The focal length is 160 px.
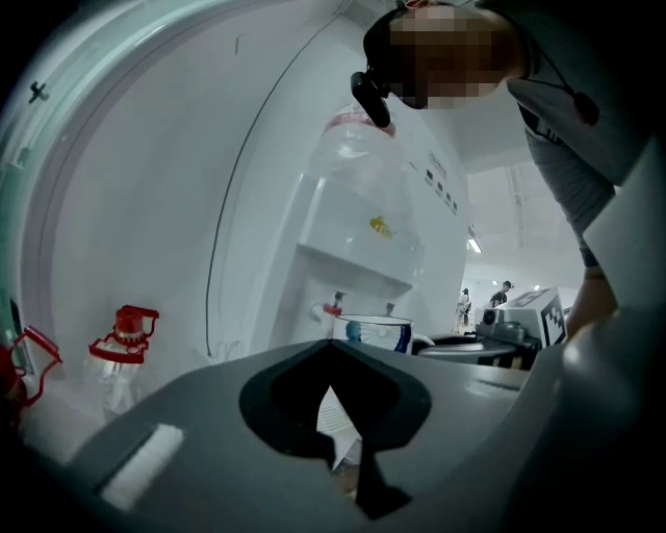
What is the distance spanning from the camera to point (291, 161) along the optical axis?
0.416 metres

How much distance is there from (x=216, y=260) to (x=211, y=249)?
3.2cm

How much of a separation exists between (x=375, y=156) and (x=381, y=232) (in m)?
0.175

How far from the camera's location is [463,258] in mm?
1112

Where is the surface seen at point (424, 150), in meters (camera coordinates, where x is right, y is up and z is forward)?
(0.587, 0.732, 0.777)

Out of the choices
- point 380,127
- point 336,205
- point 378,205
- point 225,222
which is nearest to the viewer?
point 336,205

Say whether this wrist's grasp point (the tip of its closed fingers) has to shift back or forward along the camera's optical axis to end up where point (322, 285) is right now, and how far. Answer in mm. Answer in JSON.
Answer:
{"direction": "forward", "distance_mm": 130}

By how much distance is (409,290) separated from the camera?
299mm

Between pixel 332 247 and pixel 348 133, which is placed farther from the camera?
pixel 348 133

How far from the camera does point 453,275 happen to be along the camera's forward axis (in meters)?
1.005

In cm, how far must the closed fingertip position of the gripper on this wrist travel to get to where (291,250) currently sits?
11.8

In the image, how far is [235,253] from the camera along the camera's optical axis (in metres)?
0.368

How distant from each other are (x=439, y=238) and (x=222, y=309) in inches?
44.53

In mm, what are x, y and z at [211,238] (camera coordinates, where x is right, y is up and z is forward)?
(-302, 67, 337)

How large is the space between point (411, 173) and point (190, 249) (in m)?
0.976

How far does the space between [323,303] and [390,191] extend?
0.277 meters

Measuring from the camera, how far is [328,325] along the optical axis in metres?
0.194

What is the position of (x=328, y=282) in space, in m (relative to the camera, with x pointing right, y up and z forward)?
(-0.005, -0.027, 0.245)

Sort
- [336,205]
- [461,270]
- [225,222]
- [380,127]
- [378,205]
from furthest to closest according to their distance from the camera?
[461,270] → [225,222] → [380,127] → [378,205] → [336,205]

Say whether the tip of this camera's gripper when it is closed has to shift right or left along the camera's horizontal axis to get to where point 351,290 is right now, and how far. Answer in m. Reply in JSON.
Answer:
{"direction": "right", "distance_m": 0.026}

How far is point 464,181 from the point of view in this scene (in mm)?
1156

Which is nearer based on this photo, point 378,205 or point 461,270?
point 378,205

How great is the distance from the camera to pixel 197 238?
1.044 feet

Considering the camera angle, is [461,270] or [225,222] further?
[461,270]

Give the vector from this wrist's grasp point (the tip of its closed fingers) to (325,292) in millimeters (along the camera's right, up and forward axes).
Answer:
(-18, 12, 134)

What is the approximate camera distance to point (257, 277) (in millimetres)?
399

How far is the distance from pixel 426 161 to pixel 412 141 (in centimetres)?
15.8
